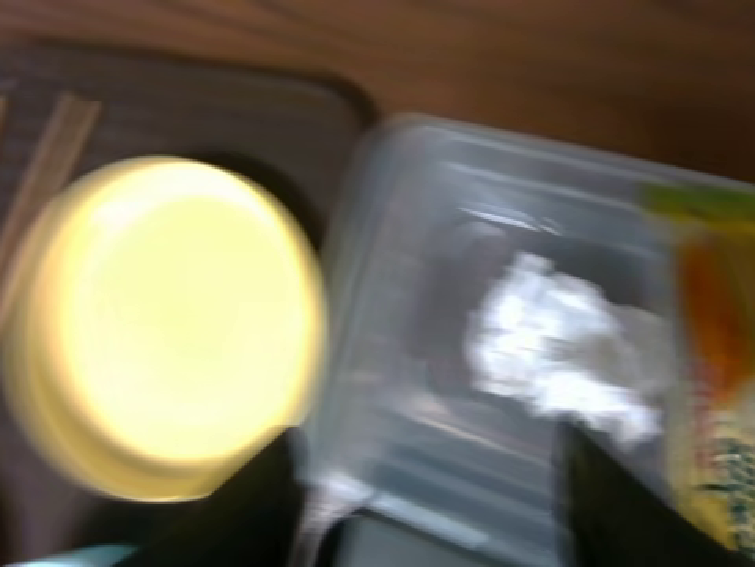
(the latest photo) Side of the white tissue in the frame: right.
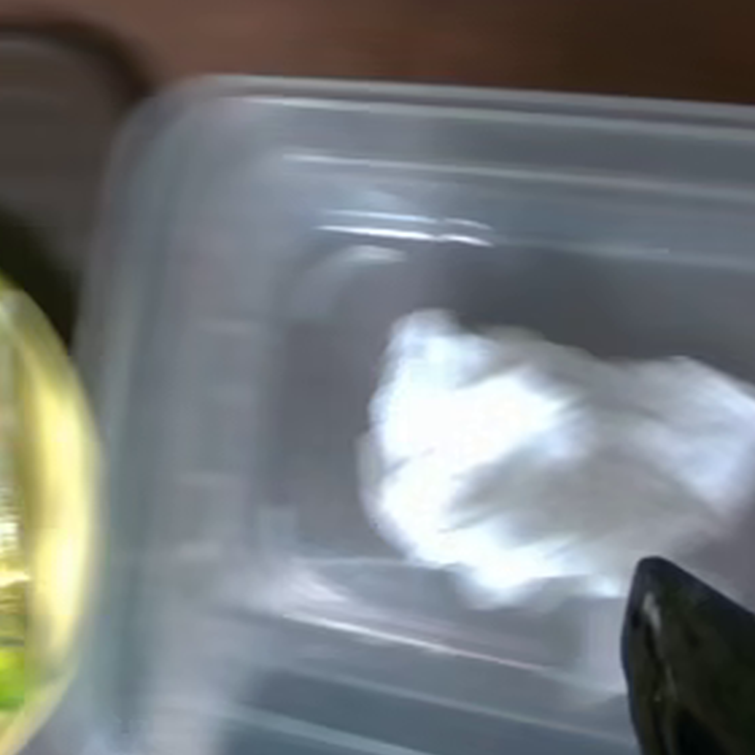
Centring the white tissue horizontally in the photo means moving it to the left.
